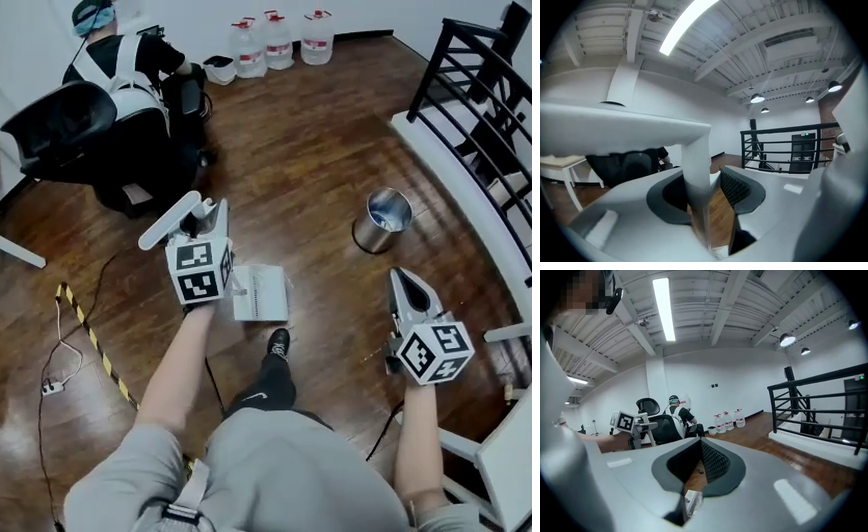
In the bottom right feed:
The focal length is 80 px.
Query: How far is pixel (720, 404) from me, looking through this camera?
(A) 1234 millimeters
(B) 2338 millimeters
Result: (B)
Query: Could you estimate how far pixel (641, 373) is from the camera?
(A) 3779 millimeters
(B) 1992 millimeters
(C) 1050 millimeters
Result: (B)
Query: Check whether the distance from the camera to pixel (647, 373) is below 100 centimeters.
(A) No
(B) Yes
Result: (A)
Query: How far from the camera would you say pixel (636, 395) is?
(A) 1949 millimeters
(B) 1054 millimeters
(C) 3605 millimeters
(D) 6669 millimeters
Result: (A)
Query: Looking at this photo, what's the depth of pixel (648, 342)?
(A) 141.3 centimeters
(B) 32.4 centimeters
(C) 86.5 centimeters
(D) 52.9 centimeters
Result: (A)
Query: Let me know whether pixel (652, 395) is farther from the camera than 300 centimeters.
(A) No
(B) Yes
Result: (A)
